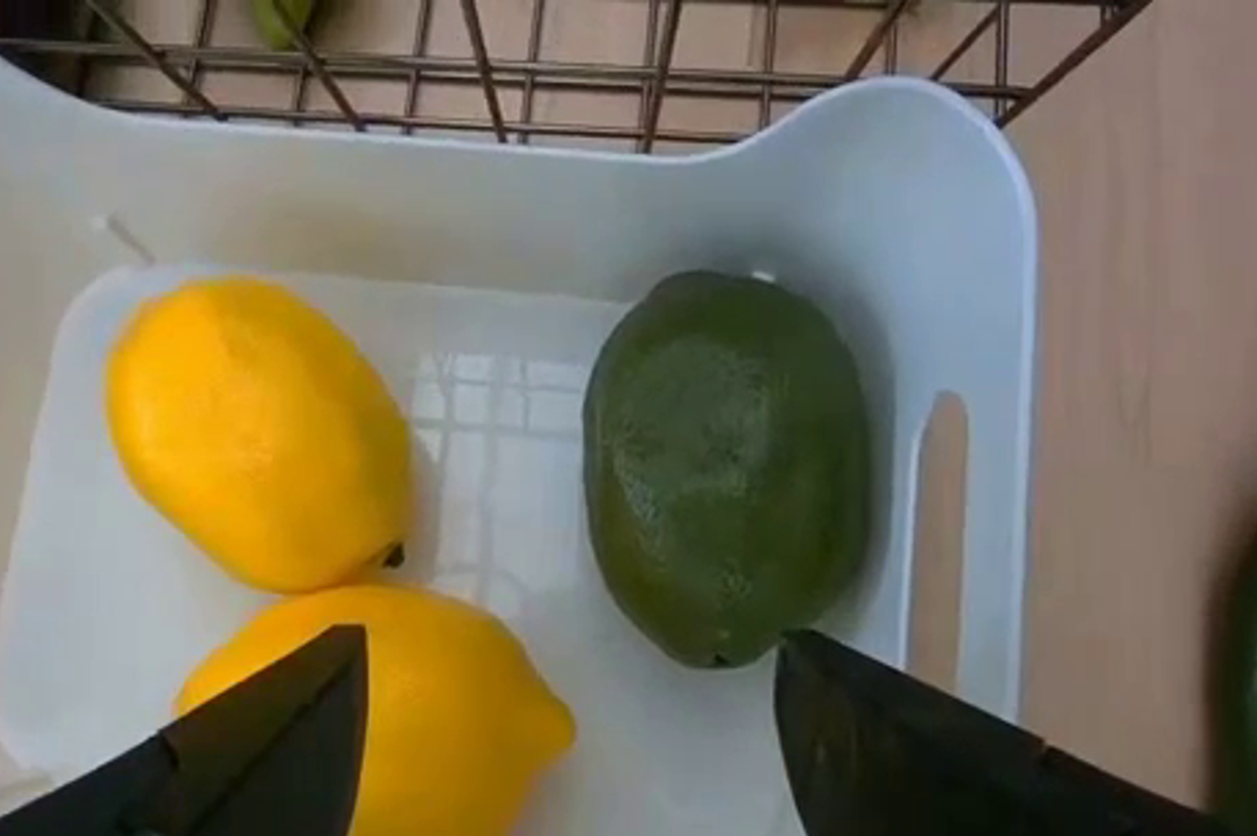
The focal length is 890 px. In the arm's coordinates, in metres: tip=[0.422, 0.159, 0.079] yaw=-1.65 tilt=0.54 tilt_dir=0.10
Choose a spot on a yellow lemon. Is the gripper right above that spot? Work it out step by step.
Yellow lemon: at (257, 424)
Where the gripper would land: (592, 662)
Offset right in the picture ≈ -0.057 m
Offset up in the picture ≈ 0.042 m
Picture right, in the arm's axes = (cos(yaw), sin(yaw)) = (cos(-1.65), sin(-1.65)) = (-0.079, -0.997)
Picture up, in the arm's axes = (-sin(yaw), cos(yaw)) = (0.997, -0.079)
Move = offset right · picture right + offset up · picture up = -0.057 · (-0.079, -0.997) + 0.042 · (0.997, -0.079) = (0.046, 0.054) m
Target = tip + move = (0.422, 0.159) + (0.046, 0.054) = (0.468, 0.213) m
Length of the move = √(0.046² + 0.054²) = 0.071 m
Lined up (within 0.02 m)? 0.071 ≥ 0.02, so no
